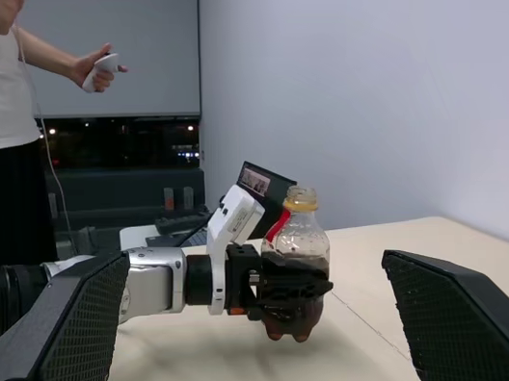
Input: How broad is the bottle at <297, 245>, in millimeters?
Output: 61 millimeters
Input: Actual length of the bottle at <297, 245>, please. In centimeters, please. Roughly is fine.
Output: 15 centimeters
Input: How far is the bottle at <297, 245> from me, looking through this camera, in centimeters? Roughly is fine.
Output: 35 centimeters
